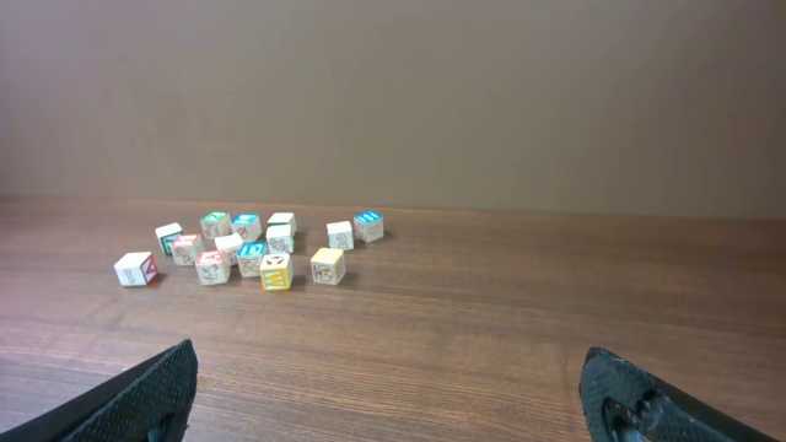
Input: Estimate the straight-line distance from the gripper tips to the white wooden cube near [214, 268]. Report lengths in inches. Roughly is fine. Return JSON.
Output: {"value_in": 17}
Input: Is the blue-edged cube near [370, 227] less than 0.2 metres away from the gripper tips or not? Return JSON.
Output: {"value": false}
